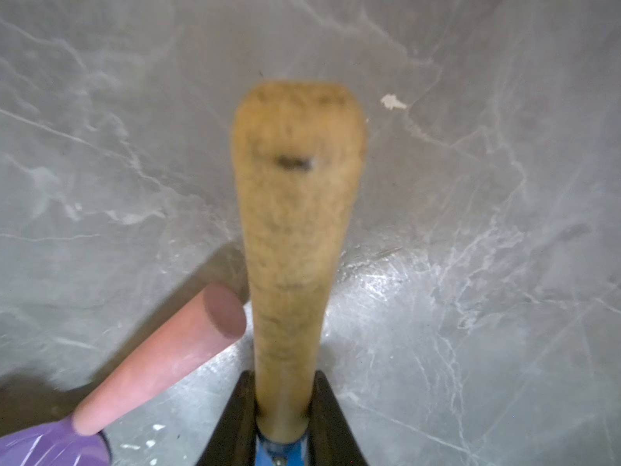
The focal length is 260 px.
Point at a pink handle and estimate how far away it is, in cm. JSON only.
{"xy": [205, 327], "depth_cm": 10.6}
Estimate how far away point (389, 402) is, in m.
0.14
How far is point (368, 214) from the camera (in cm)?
11.7
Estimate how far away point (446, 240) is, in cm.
11.9
